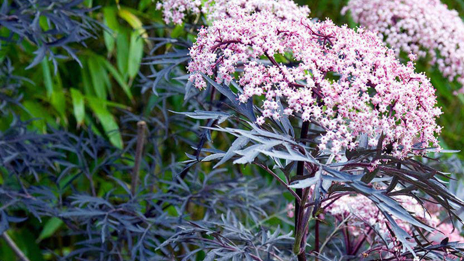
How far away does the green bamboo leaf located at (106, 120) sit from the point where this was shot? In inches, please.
39.4 inches.
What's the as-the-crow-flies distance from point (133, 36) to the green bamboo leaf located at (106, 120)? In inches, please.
4.1 inches.
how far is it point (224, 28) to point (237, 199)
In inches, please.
10.6 inches.
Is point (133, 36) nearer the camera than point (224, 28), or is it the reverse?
Point (224, 28).
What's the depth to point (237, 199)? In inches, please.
36.5 inches.
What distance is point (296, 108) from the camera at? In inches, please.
25.8 inches.
